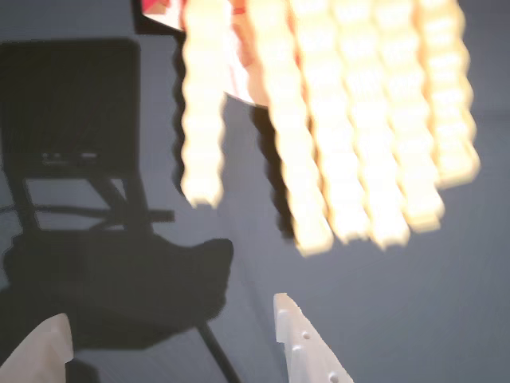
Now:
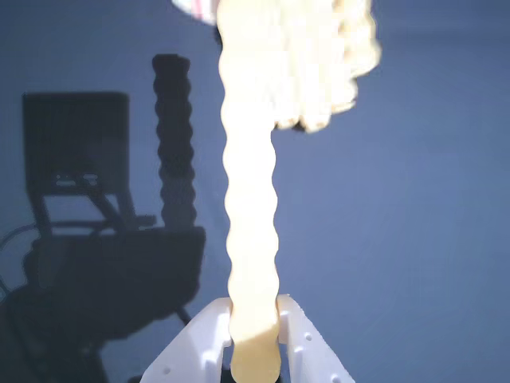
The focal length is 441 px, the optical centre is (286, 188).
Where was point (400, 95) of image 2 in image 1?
[476, 206]
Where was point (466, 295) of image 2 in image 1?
out of view
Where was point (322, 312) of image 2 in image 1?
out of view
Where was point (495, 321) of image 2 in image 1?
out of view
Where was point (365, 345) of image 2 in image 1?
out of view
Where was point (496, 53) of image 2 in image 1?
out of view
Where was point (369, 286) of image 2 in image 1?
out of view
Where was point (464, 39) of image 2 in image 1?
out of view
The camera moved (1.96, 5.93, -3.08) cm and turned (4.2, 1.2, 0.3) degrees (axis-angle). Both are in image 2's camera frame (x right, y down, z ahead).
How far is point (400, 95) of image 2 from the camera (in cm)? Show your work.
Same point in image 1: (476, 206)
Lens distortion: too large to triangulate
Depth by eye ≈ 18.6 cm
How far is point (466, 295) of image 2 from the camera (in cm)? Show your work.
Same point in image 1: out of view, so can't triangulate
Depth by eye ≈ 19.4 cm
